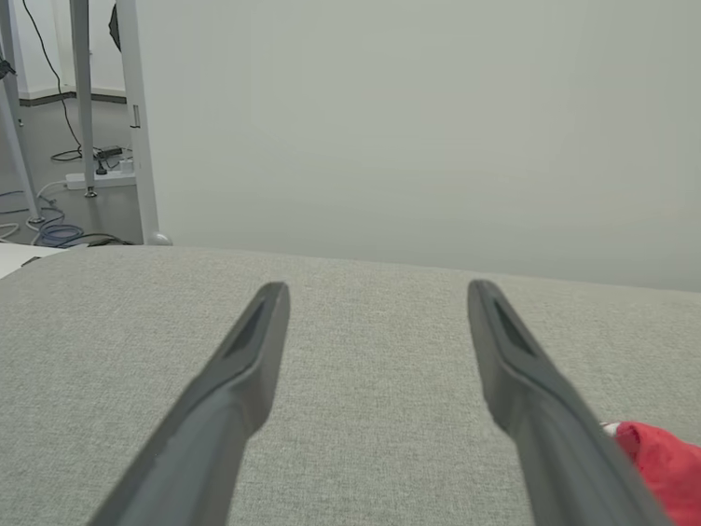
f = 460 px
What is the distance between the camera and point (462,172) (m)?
0.696
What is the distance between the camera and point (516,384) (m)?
0.078
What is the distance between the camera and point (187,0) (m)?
0.623
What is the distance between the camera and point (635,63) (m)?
0.601
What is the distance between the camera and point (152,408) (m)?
0.296
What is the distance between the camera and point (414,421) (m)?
0.301
